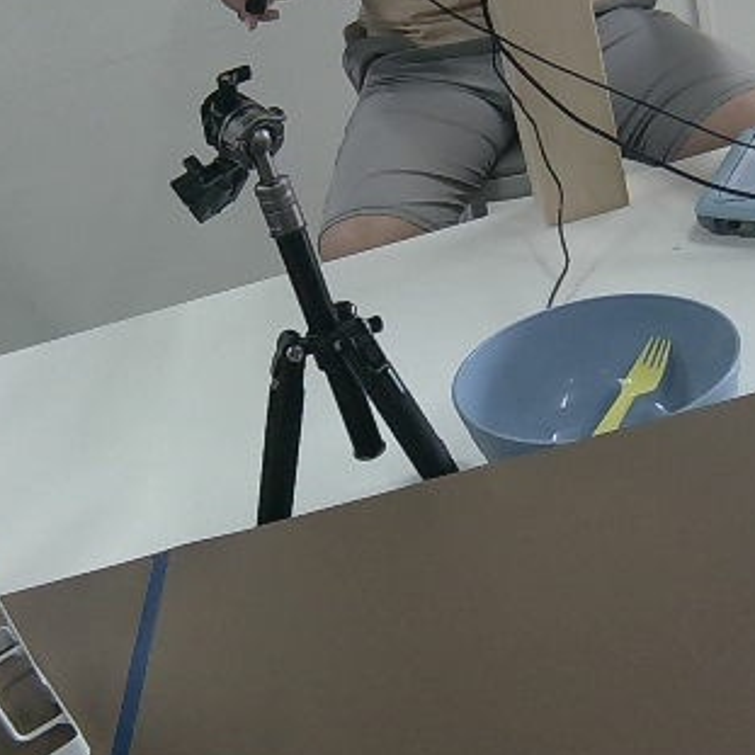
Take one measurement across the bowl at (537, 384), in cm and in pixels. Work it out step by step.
Actual size ≈ 19.4 cm
Edge pixels: (453, 401), (736, 331)
Size in pixels = √((736 - 453)² + (401 - 331)²) = 292 px
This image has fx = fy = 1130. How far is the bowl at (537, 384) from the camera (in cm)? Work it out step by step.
Distance = focal length · actual size / size in pixels = 1130 · 19.4 / 292 = 75.1 cm
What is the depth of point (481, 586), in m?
0.583
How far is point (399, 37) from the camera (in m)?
1.565
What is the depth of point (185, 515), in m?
0.921
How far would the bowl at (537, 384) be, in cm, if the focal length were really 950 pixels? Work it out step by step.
Distance = focal length · actual size / size in pixels = 950 · 19.4 / 292 = 63.1 cm
